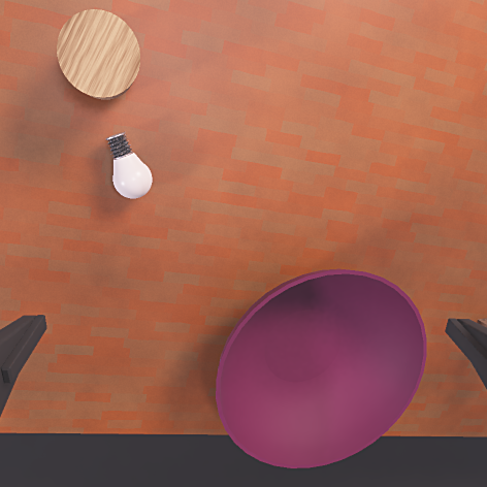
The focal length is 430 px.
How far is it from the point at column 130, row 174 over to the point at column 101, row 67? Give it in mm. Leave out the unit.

68

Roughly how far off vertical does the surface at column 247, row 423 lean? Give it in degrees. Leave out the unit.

34

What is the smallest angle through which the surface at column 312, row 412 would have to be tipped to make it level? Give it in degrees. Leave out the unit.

39

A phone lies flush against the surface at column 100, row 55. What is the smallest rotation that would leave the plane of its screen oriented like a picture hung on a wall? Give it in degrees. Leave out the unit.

90

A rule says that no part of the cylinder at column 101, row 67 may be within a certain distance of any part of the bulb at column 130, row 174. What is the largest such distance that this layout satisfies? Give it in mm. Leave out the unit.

21

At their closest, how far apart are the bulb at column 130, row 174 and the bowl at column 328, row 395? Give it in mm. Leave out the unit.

106

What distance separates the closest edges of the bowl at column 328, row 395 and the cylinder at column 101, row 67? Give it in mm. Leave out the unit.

156

